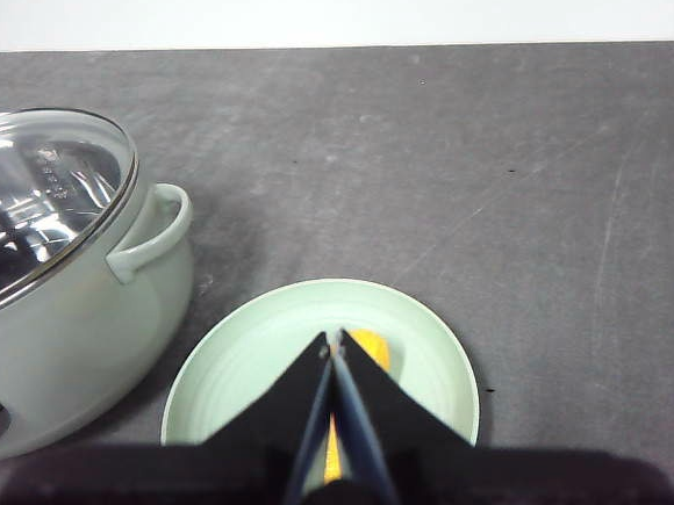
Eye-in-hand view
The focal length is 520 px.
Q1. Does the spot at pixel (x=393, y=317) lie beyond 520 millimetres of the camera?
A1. No.

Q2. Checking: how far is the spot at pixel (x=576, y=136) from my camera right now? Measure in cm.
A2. Approx. 53.4 centimetres.

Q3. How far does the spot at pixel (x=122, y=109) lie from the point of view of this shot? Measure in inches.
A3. Approx. 28.1 inches.

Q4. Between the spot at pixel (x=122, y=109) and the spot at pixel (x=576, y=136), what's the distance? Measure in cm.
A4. Approx. 57.1 centimetres.

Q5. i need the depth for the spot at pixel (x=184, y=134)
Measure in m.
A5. Approx. 0.646 metres.

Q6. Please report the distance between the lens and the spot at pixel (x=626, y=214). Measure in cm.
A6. Approx. 44.7 centimetres.

